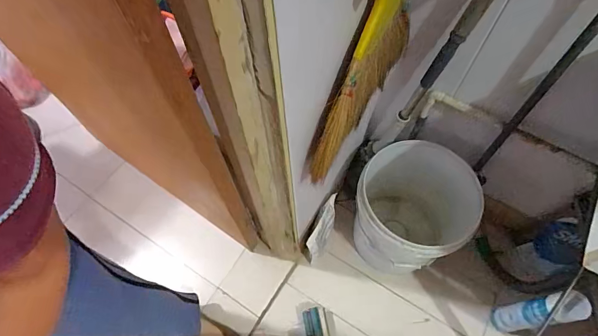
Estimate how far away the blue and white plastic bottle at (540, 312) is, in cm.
90.7
